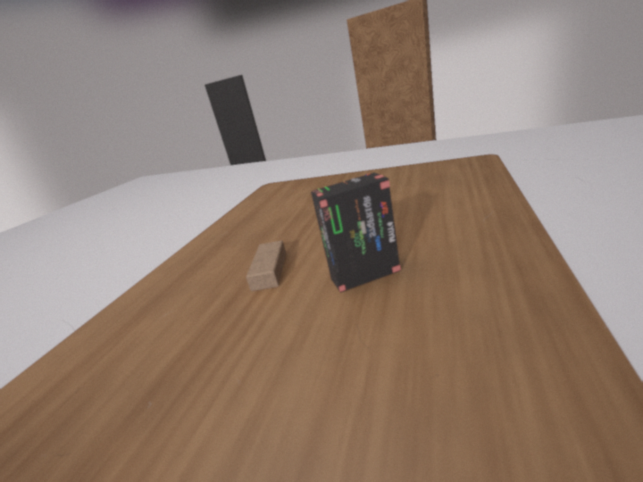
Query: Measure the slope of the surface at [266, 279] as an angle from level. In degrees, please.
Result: 90°
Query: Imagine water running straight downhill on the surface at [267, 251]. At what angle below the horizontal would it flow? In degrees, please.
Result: 0°
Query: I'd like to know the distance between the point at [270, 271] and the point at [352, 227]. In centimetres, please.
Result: 6.8 cm
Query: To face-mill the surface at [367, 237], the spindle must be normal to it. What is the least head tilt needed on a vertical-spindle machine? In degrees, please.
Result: 90°
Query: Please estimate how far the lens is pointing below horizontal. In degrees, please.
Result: 25°
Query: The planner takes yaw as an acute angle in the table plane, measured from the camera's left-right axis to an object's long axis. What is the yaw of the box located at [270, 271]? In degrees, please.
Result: 89°
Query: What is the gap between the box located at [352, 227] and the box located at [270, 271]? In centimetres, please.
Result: 3.7 cm
